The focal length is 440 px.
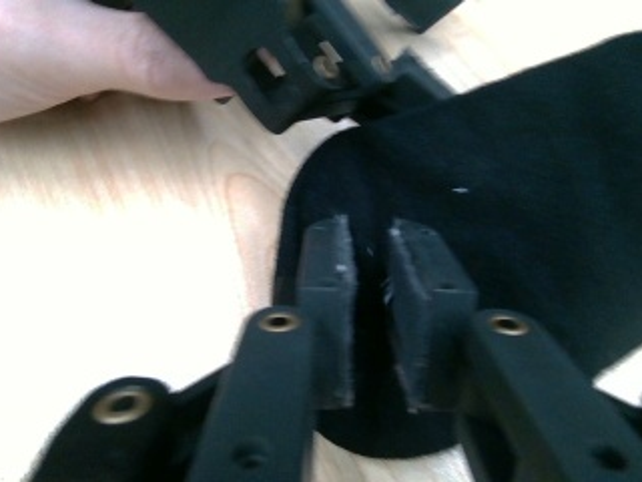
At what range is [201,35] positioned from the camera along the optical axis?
0.094 metres

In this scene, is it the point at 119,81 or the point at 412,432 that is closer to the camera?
the point at 412,432

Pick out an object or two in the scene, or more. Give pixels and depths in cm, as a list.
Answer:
- sock (552,201): 11.9 cm

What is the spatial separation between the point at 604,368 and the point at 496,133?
0.201 ft

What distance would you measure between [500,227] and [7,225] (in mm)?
146

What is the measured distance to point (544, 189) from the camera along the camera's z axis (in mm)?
119

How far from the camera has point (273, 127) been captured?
3.95 inches

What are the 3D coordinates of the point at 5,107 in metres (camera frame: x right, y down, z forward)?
(-0.092, -0.039, 0.129)

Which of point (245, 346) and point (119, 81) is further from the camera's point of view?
point (119, 81)

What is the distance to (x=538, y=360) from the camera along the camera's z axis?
60 mm

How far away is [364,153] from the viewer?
0.334 ft

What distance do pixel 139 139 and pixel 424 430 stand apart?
130 millimetres

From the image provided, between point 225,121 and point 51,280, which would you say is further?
point 225,121

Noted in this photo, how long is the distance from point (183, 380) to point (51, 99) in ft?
0.292

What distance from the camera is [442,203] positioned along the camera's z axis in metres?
0.103

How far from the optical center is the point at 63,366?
120mm

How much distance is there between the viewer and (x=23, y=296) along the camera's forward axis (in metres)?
0.129

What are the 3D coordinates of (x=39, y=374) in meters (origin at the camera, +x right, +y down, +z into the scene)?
(-0.076, 0.036, 0.119)
